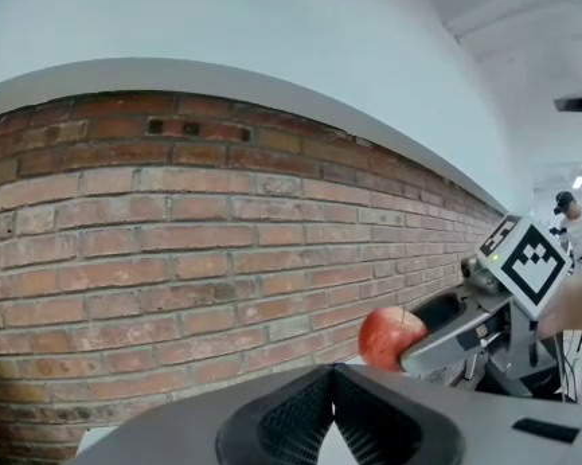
Can you tell how far the spot at pixel (393, 348) is from the camera? No need to be exact. Answer: 155 millimeters
Looking at this photo, what's the depth of the spot at pixel (246, 367)? No need to be exact. Answer: 422 millimeters
Give me the direct distance from the spot at pixel (246, 367) to the spot at pixel (198, 257). No need to be exact. Answer: 279 millimeters
Need depth of the spot at pixel (206, 226) from the camera. No need to be exact. Answer: 429 millimeters
distance from the spot at pixel (393, 348) to the spot at pixel (338, 179)? No need to be exact. Answer: 502 millimeters
Depth estimate for the spot at pixel (507, 278), please. No need to be exact. Answer: 100 millimeters
Assess if the spot at pixel (198, 257) is at a larger distance from the camera than the spot at pixel (483, 294). Write 1 for yes and 0 for no. Answer: 1
Looking at this photo, what's the depth of the spot at pixel (338, 179)? No need to be exact. Answer: 579 millimeters
